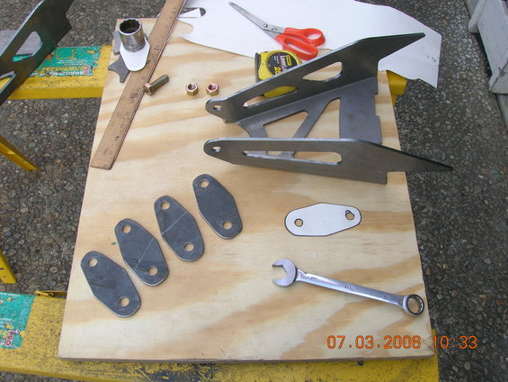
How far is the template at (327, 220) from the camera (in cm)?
71.7
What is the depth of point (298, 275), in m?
0.657
